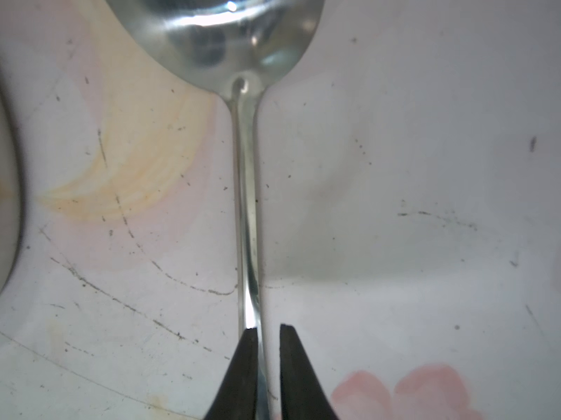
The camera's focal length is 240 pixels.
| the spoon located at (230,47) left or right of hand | left |
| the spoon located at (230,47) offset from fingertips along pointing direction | 5 centimetres |
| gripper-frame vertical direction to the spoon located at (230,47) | up |
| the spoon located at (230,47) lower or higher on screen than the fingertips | higher |
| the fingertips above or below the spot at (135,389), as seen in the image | above |
